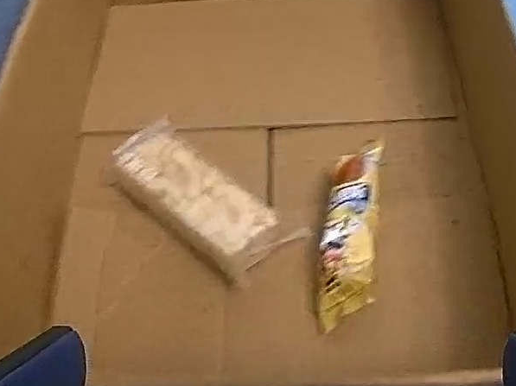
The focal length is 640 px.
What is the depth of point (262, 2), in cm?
50.0
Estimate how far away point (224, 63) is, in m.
0.47
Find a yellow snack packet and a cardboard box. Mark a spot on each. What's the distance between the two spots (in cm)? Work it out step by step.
Yellow snack packet: pixel (350, 222), depth ≈ 35.9 cm
Cardboard box: pixel (293, 23), depth ≈ 48.4 cm
Offset in the image plane ≈ 14.7 cm
Depth offset = 48.4 − 35.9 = 12.5 cm
Total distance = √(offset in the image plane² + depth offset²) = √(14.7² + 12.5²) = 19.3 cm
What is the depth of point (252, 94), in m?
0.45
